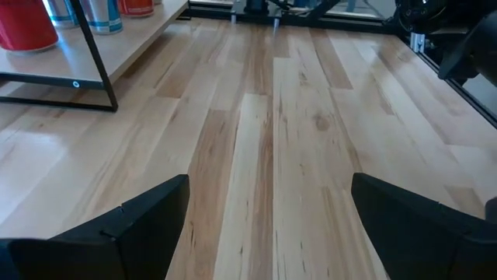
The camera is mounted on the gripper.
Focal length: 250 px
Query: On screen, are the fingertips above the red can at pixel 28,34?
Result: No.
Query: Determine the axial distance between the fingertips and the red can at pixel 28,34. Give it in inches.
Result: The red can at pixel 28,34: 9.7 in.
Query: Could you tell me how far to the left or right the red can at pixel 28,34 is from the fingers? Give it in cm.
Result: About 29.3 cm to the left.
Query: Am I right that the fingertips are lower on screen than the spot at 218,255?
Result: No.
